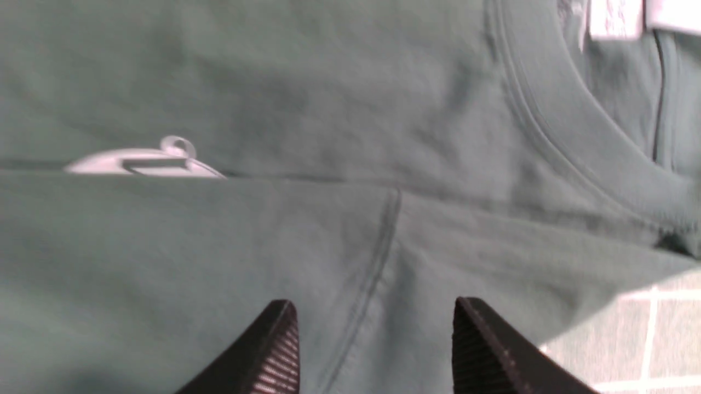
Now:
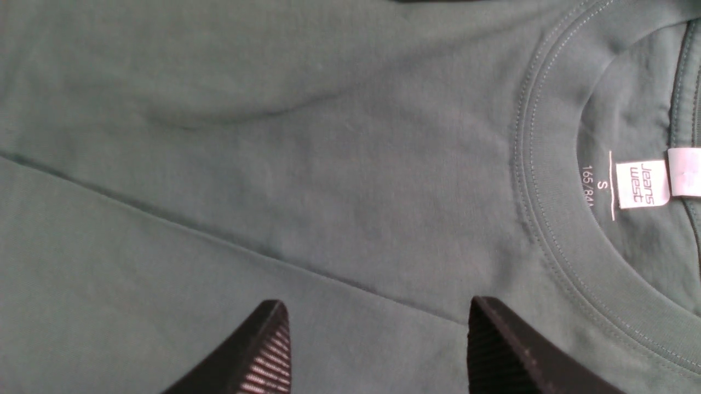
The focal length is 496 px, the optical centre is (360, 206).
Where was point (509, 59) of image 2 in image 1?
out of view
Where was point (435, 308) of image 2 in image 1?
[379, 127]
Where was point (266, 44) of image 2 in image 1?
out of view
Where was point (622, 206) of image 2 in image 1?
[592, 33]
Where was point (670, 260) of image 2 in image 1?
[632, 95]
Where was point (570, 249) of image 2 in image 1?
[534, 72]
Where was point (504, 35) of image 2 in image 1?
out of view
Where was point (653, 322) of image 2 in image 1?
[606, 160]
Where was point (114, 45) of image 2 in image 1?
out of view
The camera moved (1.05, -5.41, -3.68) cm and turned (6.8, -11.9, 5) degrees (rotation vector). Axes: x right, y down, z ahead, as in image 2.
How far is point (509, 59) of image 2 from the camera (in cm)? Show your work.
Same point in image 1: out of view, so can't triangulate
Estimated depth ≈ 21.7 cm
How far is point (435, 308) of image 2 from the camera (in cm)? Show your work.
Same point in image 1: (379, 127)
Lens distortion: small
Corrected for the turn = (379, 127) rotated by (-6.8, 11.9, -5) degrees = (479, 179)
Shift in y = 179 - 308 = -129 px
Pixels from centre = 179 - 206 = -27 px
Depth = (focal length × move down - pixels from centre × move ahead) / shift = (496 × (-5.41) - (-27) × (-3.68)) / (-129) = (-2683.36 - 99.36) / (-129) = -2782.72 / (-129) = 21.6 cm
